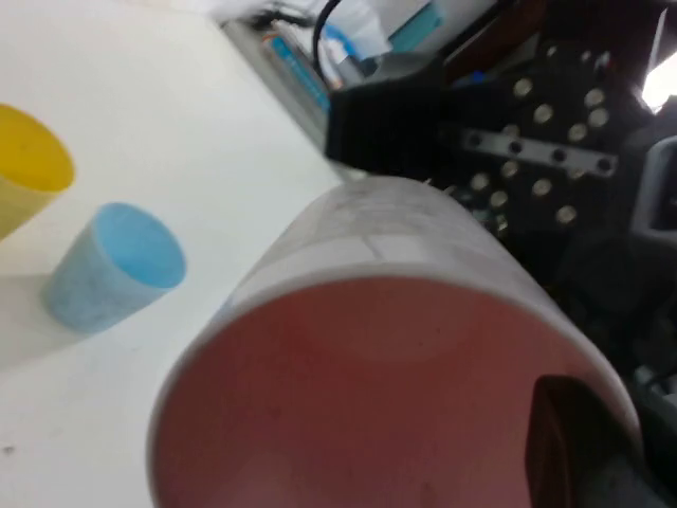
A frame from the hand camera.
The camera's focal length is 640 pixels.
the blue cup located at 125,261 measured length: 10 cm
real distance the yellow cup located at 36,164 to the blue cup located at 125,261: 9 cm
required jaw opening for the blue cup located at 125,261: 7 cm
